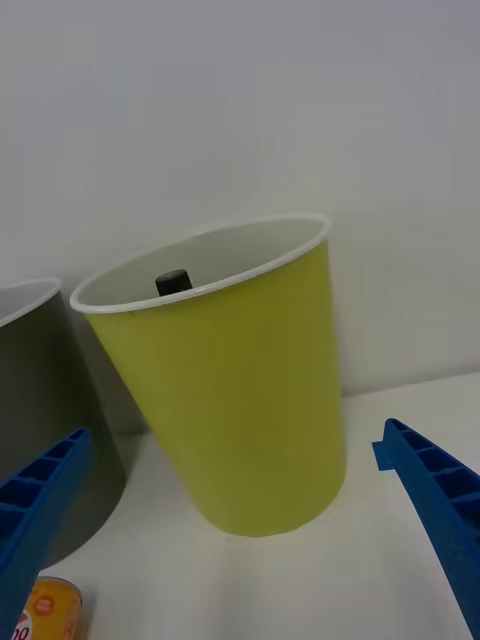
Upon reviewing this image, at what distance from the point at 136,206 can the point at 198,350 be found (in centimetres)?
20.2

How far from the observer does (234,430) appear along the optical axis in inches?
10.73

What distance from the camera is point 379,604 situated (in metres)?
0.260

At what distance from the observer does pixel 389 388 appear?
46.4cm

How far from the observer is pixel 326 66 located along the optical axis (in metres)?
0.324

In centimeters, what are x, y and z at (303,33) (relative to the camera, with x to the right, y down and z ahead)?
(5.2, -23.3, 31.4)

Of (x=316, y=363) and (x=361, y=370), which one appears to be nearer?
(x=316, y=363)

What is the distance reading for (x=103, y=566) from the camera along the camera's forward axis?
1.119 feet

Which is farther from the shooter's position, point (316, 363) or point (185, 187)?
point (185, 187)

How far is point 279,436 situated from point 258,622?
0.128 meters

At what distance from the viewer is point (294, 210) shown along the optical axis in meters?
0.376

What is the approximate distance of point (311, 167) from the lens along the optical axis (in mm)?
358

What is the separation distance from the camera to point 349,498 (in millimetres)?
340

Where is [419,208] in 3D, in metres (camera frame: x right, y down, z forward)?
(0.173, -0.108, 0.373)

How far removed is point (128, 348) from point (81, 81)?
0.805 ft

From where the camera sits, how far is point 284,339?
9.82 inches

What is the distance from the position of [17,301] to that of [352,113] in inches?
14.44

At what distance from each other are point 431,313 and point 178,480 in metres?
0.325

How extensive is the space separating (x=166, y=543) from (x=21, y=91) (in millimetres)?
417

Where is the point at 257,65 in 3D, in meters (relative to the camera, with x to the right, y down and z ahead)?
(0.016, -0.213, 0.325)

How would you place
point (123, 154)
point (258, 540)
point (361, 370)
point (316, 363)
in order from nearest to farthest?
point (316, 363), point (258, 540), point (123, 154), point (361, 370)

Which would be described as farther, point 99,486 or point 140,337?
point 99,486

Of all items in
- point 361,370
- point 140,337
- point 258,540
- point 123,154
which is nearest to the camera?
point 140,337
